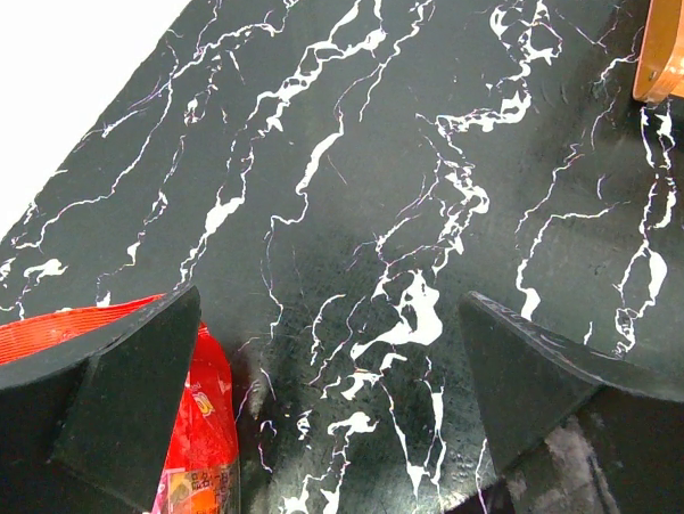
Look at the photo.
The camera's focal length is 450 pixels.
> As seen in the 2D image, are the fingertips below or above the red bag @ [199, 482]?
Above
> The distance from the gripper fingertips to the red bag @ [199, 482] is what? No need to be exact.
About 3 inches
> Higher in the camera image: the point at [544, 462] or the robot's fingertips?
The robot's fingertips
